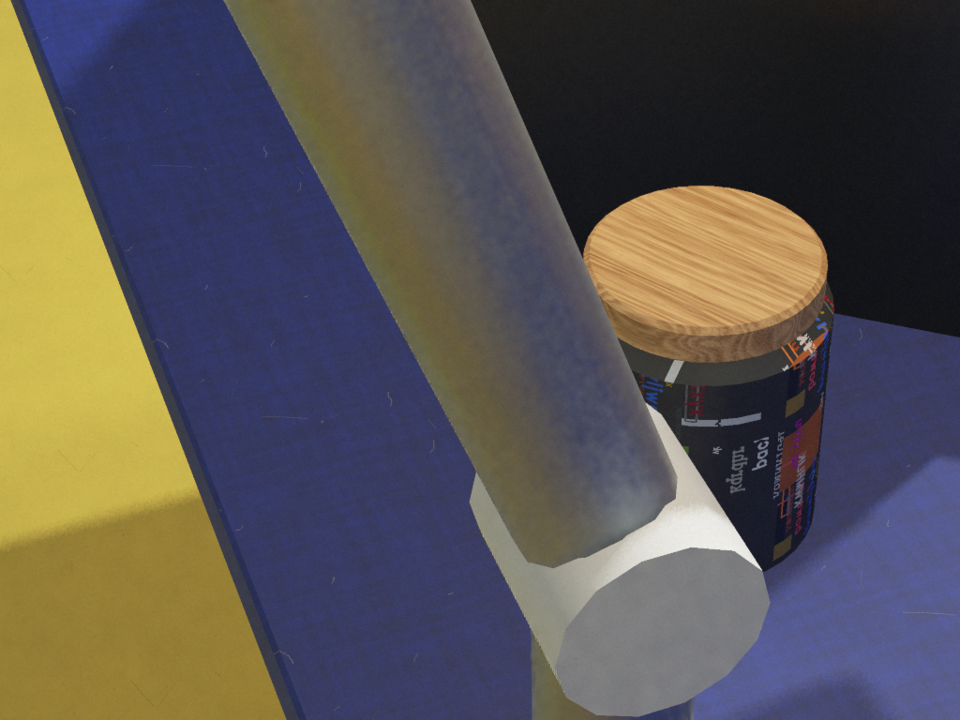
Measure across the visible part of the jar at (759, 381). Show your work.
Real span ≈ 12.4 cm
Edge pixels: (675, 188), (814, 508)
Span in pixels = √((814 − 675)² + (508 − 188)²) = 349 px
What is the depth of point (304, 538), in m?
0.80
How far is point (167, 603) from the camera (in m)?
1.68
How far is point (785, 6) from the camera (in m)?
0.81
